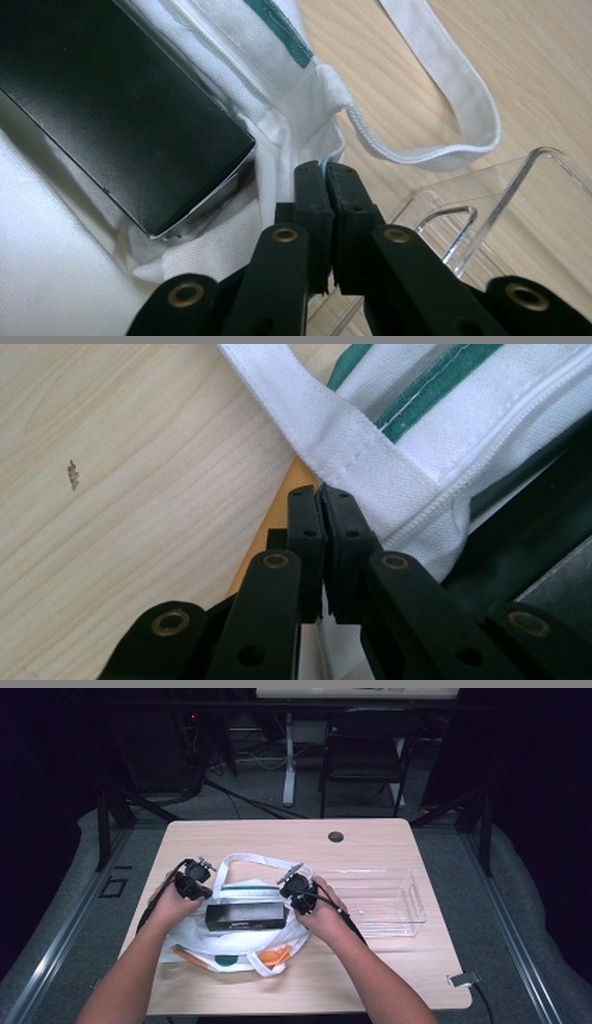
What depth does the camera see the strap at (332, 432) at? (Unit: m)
I'd say 0.113m.
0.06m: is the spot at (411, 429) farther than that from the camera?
Yes.
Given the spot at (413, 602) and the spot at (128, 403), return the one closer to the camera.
The closer one is the spot at (413, 602).
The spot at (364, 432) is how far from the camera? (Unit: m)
That's 0.109m.
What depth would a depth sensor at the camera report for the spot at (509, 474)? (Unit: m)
0.117m or so.
